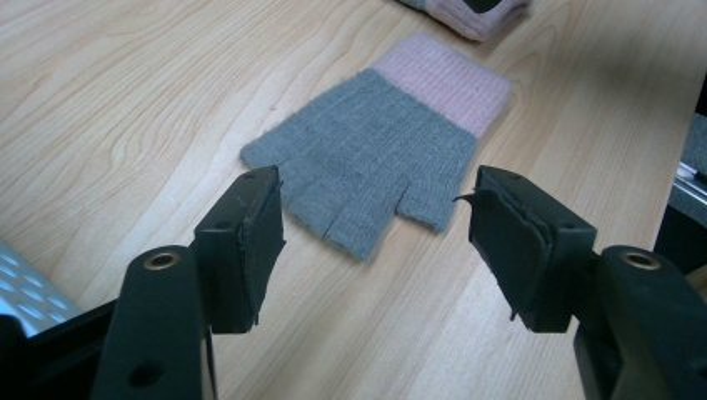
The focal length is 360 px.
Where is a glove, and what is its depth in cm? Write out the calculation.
Location: (369, 152)
Edge pixels: (348, 80), (445, 224)
Size in pixels = sqrt((445 - 348)^2 + (224 - 80)^2) = 174 px
Physical size ≈ 10.6 cm
Depth = focal length * physical size / size in pixels = 360 * 10.6 / 174 = 21.9 cm
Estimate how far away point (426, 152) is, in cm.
20.9
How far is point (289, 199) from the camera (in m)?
0.189
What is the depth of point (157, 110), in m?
0.213
